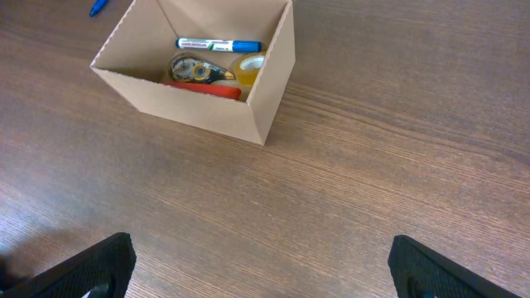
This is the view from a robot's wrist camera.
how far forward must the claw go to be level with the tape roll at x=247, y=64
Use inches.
12 in.
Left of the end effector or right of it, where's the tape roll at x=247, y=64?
Left.
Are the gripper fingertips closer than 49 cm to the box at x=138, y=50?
Yep.
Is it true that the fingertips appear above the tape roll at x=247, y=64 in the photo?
Nope.
